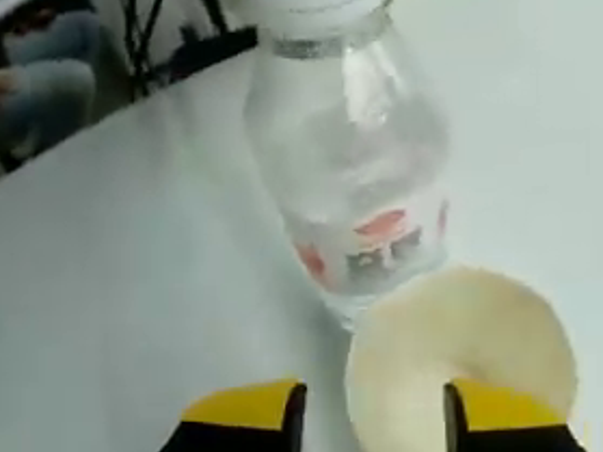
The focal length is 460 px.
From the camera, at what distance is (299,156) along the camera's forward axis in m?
0.11

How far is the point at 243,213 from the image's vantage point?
26.9cm

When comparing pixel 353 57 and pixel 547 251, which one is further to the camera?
pixel 547 251

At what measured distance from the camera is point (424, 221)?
0.13 m

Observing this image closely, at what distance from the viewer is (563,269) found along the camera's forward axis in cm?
20.4

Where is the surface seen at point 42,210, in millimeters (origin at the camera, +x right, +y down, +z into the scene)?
(-202, -5, 315)

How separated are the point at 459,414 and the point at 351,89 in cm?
7.6

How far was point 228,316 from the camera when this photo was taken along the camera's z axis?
0.767ft

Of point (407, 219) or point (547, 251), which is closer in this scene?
point (407, 219)

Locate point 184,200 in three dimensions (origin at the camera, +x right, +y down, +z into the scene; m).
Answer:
(-0.074, -0.015, 0.285)

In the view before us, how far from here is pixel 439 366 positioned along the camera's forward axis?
11.8cm

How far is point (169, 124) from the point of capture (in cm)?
33.2

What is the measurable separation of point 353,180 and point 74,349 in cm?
21.6

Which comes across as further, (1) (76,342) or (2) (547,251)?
(1) (76,342)

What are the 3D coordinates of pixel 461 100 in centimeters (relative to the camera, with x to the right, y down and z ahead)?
(10.5, -8.2, 28.1)

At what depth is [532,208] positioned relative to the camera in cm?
22.7

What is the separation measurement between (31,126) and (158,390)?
44.41 inches

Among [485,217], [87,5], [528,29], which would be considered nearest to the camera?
[485,217]

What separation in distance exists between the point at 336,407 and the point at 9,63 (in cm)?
137.6

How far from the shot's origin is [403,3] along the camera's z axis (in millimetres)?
361

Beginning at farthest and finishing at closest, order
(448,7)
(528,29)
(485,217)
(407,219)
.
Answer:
(448,7) → (528,29) → (485,217) → (407,219)

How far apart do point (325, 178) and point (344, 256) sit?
0.097 feet

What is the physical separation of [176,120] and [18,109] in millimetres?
971
